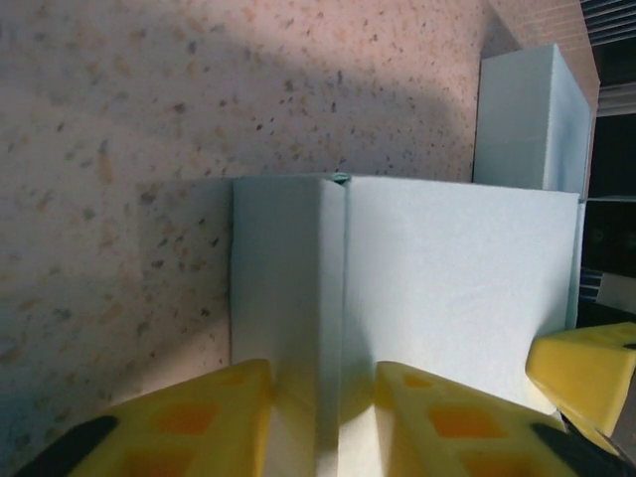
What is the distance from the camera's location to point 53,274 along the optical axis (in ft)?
0.255

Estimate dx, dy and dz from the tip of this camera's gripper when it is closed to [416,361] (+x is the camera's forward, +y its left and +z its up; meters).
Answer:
(0.011, -0.026, 0.001)

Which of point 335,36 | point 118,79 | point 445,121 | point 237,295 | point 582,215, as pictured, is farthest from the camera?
point 445,121

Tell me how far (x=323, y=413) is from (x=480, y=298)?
6.9 cm

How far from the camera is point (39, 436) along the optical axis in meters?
0.078

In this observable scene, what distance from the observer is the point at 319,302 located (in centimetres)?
7.9

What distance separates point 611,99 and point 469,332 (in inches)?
29.35

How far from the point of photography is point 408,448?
0.060m

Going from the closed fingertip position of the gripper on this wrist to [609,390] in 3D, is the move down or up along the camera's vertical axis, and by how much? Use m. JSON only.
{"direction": "down", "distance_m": 0.024}

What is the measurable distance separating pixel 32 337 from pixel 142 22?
0.071 meters

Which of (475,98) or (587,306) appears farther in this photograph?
(475,98)

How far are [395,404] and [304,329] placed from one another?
0.078 ft

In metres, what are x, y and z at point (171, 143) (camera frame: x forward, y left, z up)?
(0.094, 0.036, 0.023)

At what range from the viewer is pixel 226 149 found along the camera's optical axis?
106 mm

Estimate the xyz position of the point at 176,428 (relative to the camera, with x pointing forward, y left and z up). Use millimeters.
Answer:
(63, 23, -31)

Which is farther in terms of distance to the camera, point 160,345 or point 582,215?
point 582,215

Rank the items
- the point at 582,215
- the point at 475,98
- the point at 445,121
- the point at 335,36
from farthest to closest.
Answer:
1. the point at 475,98
2. the point at 445,121
3. the point at 582,215
4. the point at 335,36

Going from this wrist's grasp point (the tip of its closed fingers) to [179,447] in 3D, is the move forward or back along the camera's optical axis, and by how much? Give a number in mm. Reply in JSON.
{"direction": "back", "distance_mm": 36}

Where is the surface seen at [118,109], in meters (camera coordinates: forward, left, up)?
(0.084, 0.044, 0.028)

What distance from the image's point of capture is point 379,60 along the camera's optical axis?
0.157 metres

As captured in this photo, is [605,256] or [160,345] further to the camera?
[605,256]

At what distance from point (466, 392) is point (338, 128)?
9.9 cm

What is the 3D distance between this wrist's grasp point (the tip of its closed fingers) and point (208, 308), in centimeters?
3.7

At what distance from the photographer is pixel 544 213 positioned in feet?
0.493

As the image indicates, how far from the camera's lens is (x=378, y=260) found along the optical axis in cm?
8.9

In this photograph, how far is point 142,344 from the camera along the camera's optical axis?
0.305ft

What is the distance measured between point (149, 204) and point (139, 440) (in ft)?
0.173
